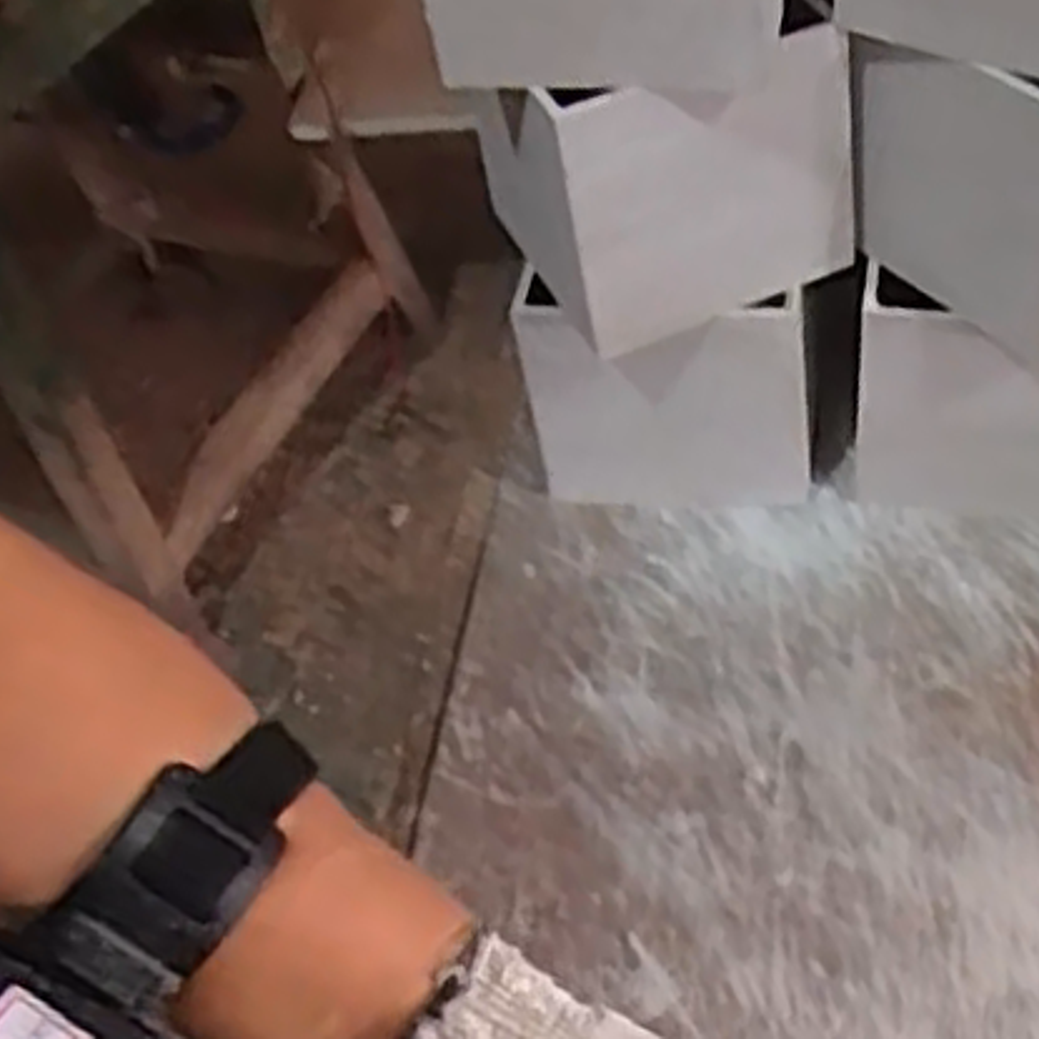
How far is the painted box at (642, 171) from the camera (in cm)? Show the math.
Endpoints: (493, 209), (852, 136)
True size ≈ 13.9 cm
Size in the image = √((852 - 493)² + (209 - 136)²) = 366 px
Focal length ≈ 1510 px
Depth = focal length × true size / size in the image = 1510 × 13.9 / 366 = 57.3 cm
